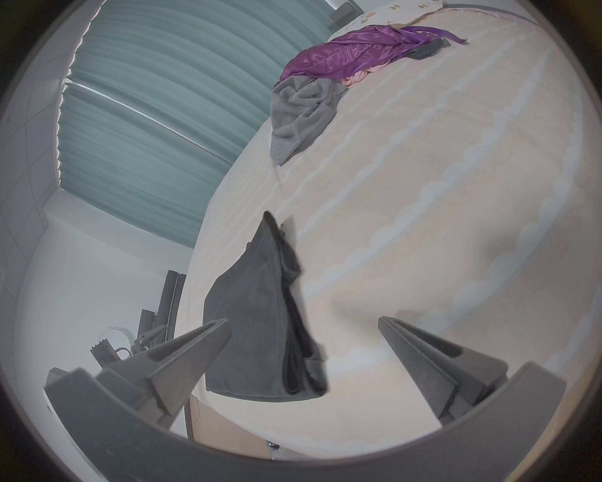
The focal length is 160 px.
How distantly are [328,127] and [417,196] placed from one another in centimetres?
23.5

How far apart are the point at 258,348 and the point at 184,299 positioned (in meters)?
0.80

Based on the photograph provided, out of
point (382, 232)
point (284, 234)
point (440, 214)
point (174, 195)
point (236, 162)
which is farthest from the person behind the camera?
point (174, 195)

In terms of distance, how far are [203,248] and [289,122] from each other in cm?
69.7

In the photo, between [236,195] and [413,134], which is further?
[236,195]

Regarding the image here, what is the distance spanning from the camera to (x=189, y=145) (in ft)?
4.13

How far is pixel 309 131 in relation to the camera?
264mm

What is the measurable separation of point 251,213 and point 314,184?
197mm

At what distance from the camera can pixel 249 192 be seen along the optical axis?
465mm

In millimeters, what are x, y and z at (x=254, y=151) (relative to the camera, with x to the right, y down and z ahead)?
(-230, -443, 725)

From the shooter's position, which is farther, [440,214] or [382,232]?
[382,232]

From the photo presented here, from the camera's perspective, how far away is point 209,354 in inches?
2.60

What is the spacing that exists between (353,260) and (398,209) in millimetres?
59

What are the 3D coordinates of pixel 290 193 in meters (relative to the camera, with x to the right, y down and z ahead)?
(-0.017, -0.081, 0.268)

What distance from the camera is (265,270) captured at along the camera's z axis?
208 millimetres

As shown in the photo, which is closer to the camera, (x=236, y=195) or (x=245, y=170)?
(x=236, y=195)

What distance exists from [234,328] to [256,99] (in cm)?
163.0

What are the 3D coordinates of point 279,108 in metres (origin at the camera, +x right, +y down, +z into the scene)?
(-0.042, -0.269, 0.273)

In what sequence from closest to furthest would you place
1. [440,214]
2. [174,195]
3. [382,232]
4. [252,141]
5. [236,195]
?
[440,214]
[382,232]
[236,195]
[252,141]
[174,195]

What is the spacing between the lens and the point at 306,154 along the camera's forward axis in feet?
0.93

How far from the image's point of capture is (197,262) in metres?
0.74

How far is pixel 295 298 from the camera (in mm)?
175

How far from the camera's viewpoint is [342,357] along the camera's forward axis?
11.1 cm
